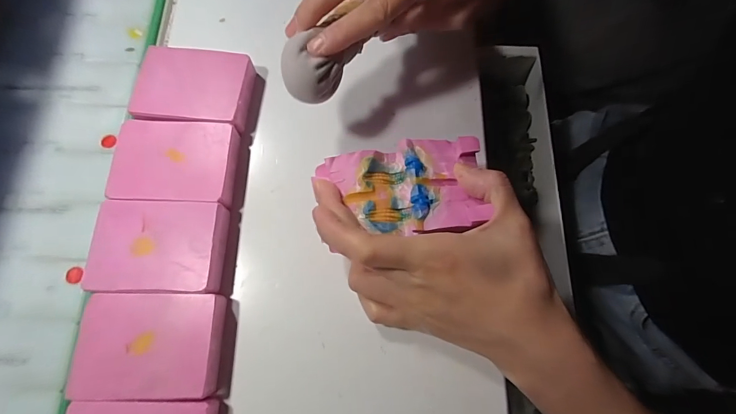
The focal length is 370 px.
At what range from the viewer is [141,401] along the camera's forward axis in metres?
0.205

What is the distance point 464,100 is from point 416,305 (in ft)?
0.557

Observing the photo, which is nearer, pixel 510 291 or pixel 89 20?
pixel 510 291

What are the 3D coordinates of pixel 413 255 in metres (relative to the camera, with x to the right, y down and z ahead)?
(0.024, 0.026, 0.191)

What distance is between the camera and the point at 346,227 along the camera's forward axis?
0.195m

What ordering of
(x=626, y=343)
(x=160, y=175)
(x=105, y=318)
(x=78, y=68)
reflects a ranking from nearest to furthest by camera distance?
(x=105, y=318)
(x=160, y=175)
(x=78, y=68)
(x=626, y=343)

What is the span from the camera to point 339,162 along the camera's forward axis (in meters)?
0.229

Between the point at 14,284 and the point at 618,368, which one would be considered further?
the point at 618,368

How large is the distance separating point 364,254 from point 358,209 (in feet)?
0.130

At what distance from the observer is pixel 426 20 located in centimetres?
23.5

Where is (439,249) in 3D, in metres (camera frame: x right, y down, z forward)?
(0.038, 0.022, 0.194)

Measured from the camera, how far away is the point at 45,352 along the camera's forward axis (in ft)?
0.728

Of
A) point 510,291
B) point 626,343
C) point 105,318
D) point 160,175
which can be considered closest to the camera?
point 510,291

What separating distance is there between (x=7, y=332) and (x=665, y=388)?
0.532 metres

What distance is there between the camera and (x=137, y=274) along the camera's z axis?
226 mm

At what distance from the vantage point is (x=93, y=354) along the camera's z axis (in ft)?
0.694

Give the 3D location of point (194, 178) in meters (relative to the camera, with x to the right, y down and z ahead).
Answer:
(-0.117, -0.019, 0.246)

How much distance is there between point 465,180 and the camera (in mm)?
210

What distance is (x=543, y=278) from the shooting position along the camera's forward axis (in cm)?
19.3

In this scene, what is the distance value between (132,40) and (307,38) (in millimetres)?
177

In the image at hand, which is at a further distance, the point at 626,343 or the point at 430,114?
the point at 626,343

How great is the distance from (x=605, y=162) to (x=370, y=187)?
0.257 m

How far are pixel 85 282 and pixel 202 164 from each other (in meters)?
0.100
